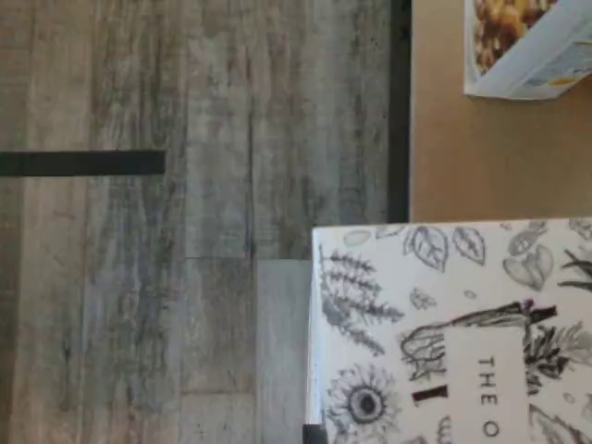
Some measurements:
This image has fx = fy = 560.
**Say the depth of the spot at 557,101. Answer in mm.**
roughly 351 mm

**Is the spot at 154,215 farther from the camera than the spot at 513,20, or is it the other way around?**
the spot at 154,215

**The spot at 449,204 or the spot at 73,90, farther from camera?**
the spot at 73,90

**What's the depth to the spot at 211,188? Answer in mm.**
roughly 415 mm

